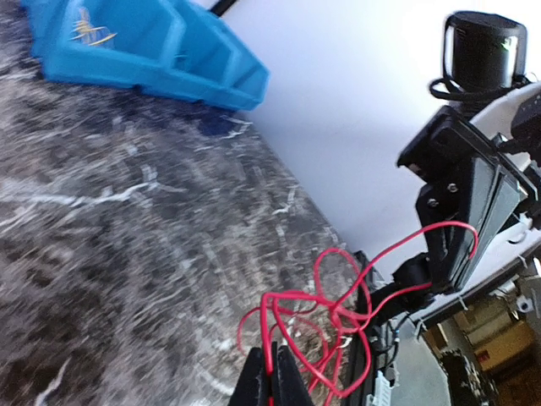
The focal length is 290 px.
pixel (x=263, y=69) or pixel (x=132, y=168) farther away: pixel (x=263, y=69)
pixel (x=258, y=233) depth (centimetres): 38
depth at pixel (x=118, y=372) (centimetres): 15
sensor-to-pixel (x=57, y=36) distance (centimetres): 19
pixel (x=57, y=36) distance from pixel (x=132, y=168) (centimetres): 16
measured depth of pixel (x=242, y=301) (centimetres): 28
